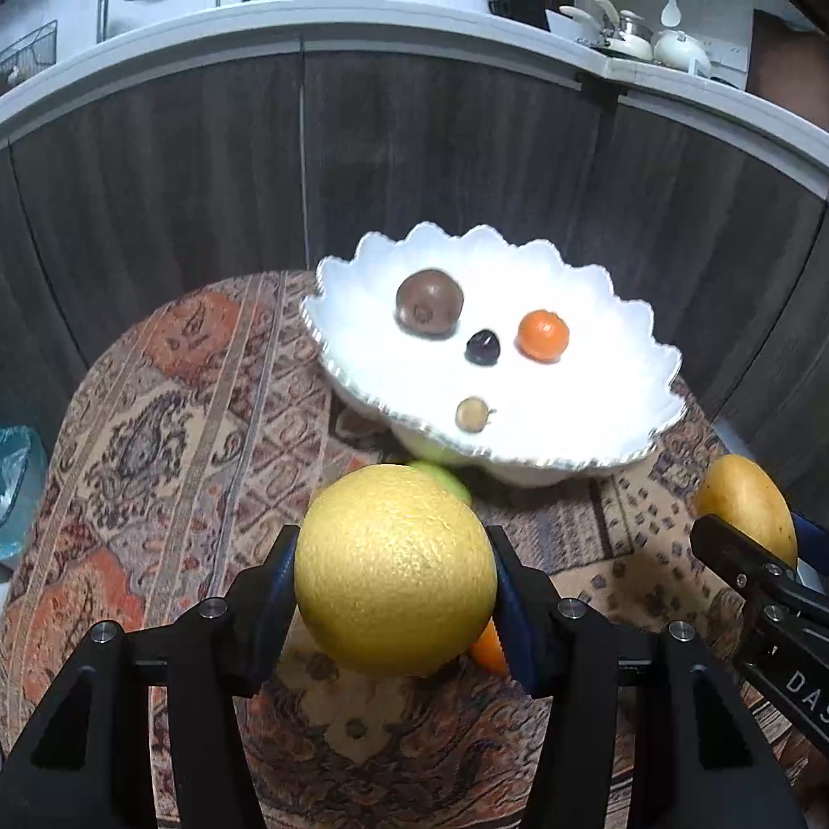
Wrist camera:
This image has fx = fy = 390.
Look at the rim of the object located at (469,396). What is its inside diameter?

269 mm.

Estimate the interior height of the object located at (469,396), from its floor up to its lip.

61 mm.

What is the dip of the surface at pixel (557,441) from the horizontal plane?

11°.

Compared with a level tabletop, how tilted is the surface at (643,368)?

58°.

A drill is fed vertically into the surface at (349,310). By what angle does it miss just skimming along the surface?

37°.

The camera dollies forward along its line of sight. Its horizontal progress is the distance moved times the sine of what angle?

43°.

